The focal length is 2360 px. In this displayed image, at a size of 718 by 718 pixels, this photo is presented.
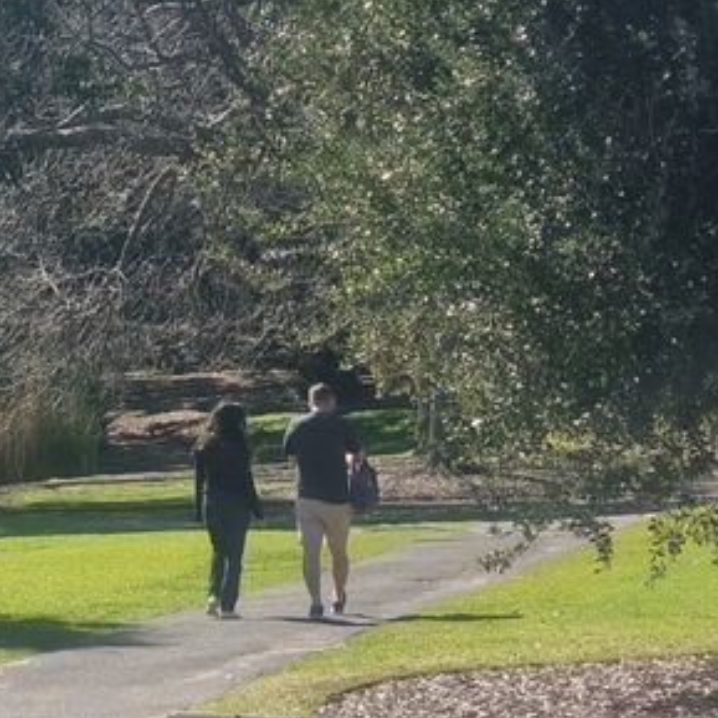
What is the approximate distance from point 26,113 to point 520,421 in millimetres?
19041

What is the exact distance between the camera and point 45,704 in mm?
15469

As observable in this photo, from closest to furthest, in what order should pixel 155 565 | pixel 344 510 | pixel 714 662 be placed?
pixel 714 662
pixel 344 510
pixel 155 565

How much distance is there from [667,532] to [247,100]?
13724 mm

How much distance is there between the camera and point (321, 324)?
804 inches

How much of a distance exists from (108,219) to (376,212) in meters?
20.9

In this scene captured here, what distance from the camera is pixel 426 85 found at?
1307 cm

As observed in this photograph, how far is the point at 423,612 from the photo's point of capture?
1915 centimetres

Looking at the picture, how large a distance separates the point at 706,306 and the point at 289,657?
18.4 feet

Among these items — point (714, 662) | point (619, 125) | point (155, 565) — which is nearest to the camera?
point (619, 125)

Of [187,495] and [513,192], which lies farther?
[187,495]

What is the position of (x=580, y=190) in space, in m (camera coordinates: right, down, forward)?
(1.15, -0.88, 12.30)

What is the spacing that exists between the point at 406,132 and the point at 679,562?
11.1 meters

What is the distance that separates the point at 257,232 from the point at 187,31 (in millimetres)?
14951

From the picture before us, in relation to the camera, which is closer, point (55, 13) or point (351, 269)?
point (351, 269)

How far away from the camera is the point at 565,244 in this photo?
12212 mm

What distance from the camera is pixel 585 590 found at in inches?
809

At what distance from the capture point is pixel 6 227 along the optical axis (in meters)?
33.4

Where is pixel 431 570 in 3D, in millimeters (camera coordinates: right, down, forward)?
(672, 1976, 22362)

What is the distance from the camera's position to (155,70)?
3202 cm

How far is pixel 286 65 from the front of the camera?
1432 cm

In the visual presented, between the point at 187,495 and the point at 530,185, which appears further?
the point at 187,495

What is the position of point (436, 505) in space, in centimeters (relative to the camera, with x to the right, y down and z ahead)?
(98, 187, 3037)
